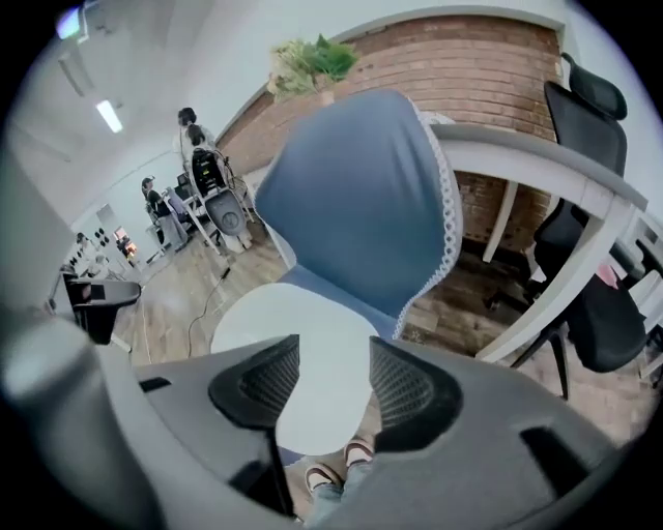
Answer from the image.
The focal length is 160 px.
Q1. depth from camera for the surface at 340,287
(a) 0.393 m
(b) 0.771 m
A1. (a) 0.393 m

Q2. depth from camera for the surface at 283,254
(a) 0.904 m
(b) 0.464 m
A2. (a) 0.904 m

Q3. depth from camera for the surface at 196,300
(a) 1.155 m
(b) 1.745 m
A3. (a) 1.155 m

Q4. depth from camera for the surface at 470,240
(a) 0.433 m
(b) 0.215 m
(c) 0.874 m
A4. (c) 0.874 m

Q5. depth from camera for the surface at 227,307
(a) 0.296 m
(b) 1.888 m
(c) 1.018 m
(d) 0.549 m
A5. (c) 1.018 m

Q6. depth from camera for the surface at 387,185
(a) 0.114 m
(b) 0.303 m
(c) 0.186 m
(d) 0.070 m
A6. (c) 0.186 m

